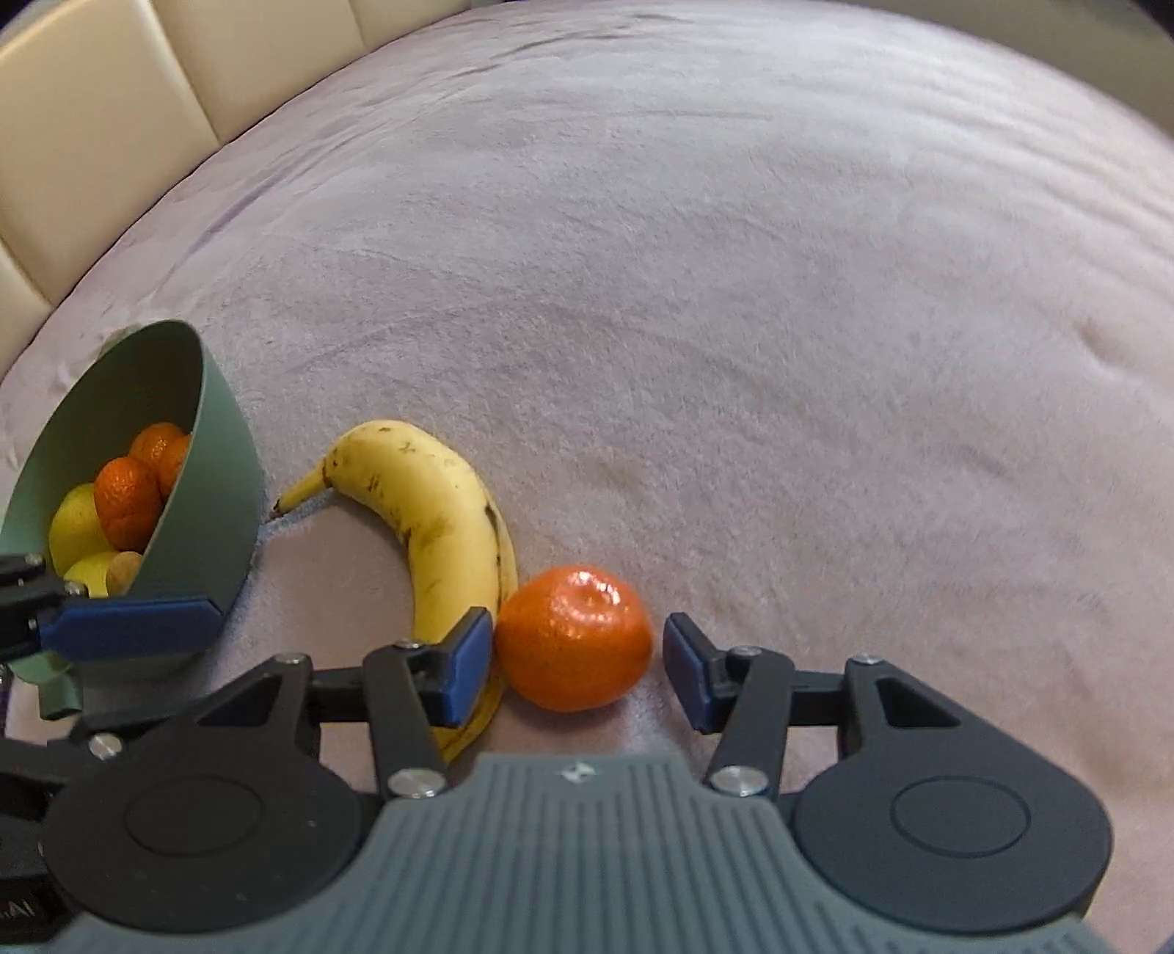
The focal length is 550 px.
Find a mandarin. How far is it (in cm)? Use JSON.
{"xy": [572, 637], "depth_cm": 13.9}
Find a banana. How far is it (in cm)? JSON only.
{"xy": [425, 492], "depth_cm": 19.2}
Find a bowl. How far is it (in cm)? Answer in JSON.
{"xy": [156, 372], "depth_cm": 23.7}
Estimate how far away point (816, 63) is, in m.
0.46
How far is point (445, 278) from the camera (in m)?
0.31
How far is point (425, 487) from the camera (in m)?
0.19
